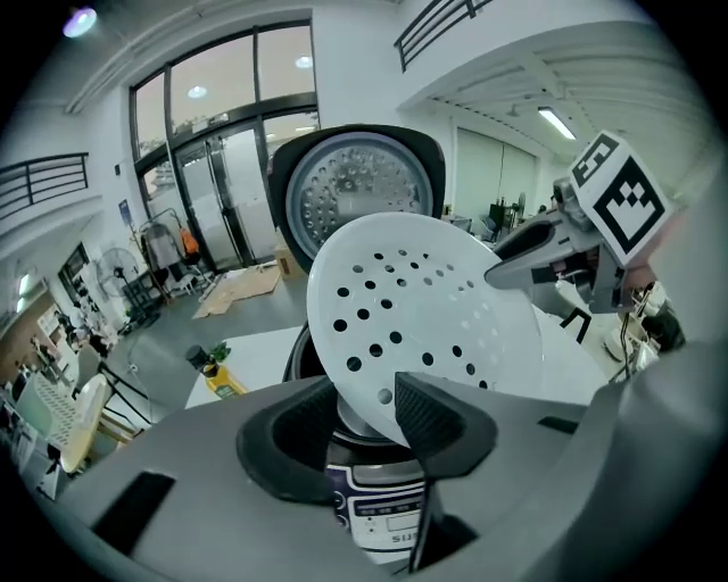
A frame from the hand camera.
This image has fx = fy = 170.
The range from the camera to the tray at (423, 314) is 0.5 ft.
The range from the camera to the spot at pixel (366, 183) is 0.8 ft.
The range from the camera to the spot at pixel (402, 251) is 0.7 ft.
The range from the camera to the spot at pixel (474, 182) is 9.6 ft.
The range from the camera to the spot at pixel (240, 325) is 5.5 ft.
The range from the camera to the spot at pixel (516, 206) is 9.9 ft.
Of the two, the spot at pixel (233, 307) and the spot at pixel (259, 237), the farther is the spot at pixel (259, 237).
